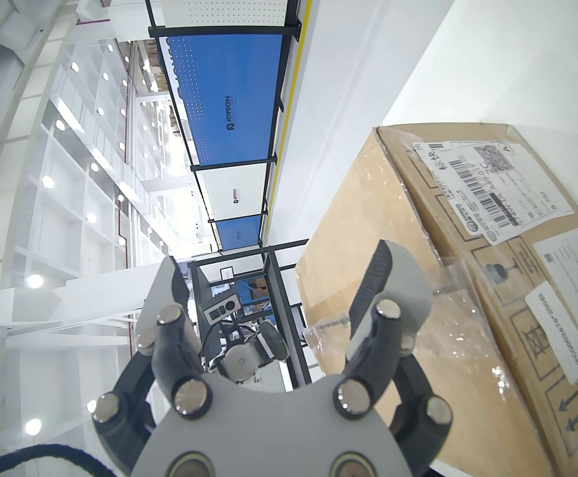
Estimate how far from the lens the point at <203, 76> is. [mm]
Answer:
It's about 1797 mm away.
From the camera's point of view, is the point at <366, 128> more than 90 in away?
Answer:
no
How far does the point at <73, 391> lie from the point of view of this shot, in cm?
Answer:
The depth is 301.3 cm.
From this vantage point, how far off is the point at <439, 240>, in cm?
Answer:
About 12.2 cm from the camera.
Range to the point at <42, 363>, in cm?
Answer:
Depth: 270.3 cm.
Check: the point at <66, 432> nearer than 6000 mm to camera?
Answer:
yes
